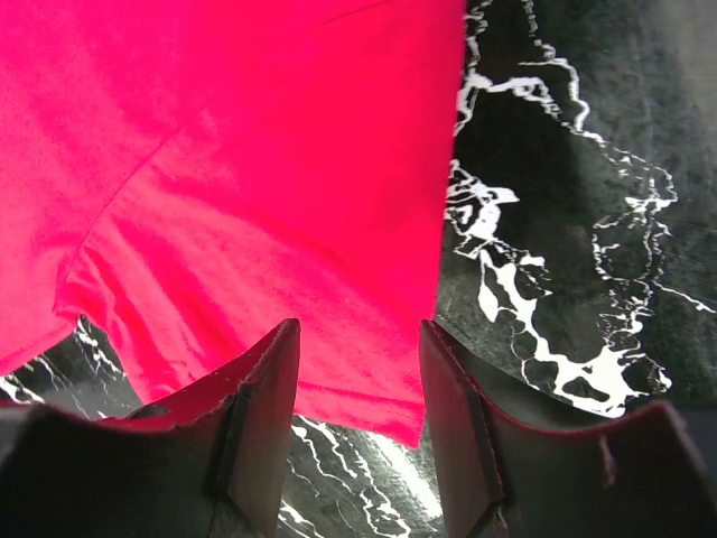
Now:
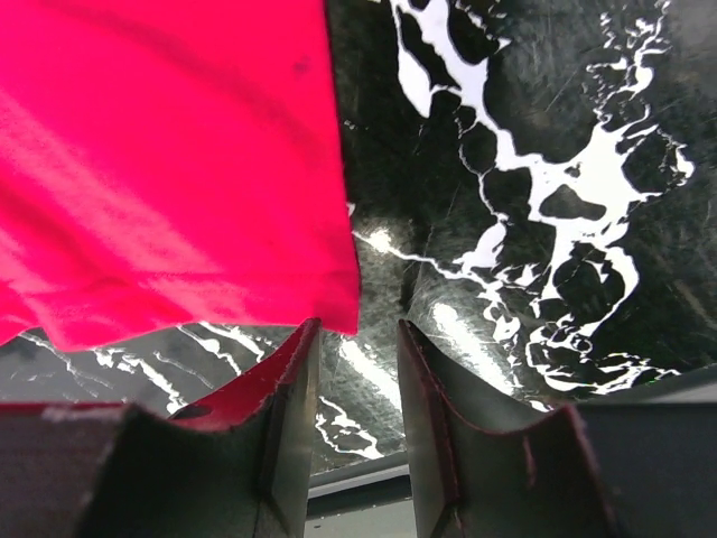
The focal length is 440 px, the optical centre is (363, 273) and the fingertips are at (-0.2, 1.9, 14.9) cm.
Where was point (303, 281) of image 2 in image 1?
[384, 402]
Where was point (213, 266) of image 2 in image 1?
[322, 381]
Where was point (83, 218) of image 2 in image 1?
[242, 334]
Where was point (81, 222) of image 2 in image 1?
[239, 337]
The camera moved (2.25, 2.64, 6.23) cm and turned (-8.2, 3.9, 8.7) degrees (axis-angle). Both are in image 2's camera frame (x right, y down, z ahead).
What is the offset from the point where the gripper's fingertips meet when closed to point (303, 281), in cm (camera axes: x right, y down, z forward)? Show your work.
Same point in image 1: (384, 402)
Lens distortion: small
Without the rotation = (384, 402) rotated by (8.2, -3.9, -8.7) degrees = (368, 334)
Disparity in x = 368 - 303 = 65 px
Pixels from centre = 368 - 363 = 5 px
Depth = (focal length × move right - pixels from centre × move ahead) / disparity = (440 × 2.25 - 5 × 6.23) / 65 = (990 - 31.15) / 65 = 958.85 / 65 = 14.8 cm
Right of the camera = (x - centre x) × depth / focal length = (303 - 363) × 14.8 / 440 = -2.0 cm
Down from the camera = (y - centre y) × depth / focal length = (281 - 273) × 14.8 / 440 = 0.3 cm
Offset = (right, down, depth) - fingertips = (-2.0, 0.3, 14.8) - (-0.2, 1.9, 14.9) = (-1.8, -1.6, -0.1) cm
If I closed now, would that point be between the fingertips? maybe
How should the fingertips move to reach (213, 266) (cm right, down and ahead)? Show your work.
Same point in image 1: (322, 381)
Lens distortion: small
Without the rotation = (322, 381) rotated by (8.2, -3.9, -8.7) degrees = (305, 324)
Disparity in x = 305 - 213 = 92 px
Pixels from centre = 305 - 363 = -58 px
Depth = (focal length × move right - pixels from centre × move ahead) / disparity = (440 × 2.25 - (-58) × 6.23) / 92 = (990 - (-361.34)) / 92 = 1351.34 / 92 = 14.7 cm
Right of the camera = (x - centre x) × depth / focal length = (213 - 363) × 14.7 / 440 = -5.0 cm
Down from the camera = (y - centre y) × depth / focal length = (266 - 273) × 14.7 / 440 = -0.2 cm
Offset = (right, down, depth) - fingertips = (-5.0, -0.2, 14.7) - (-0.2, 1.9, 14.9) = (-4.8, -2.1, -0.2) cm
If I closed now, would that point be between the fingertips? no
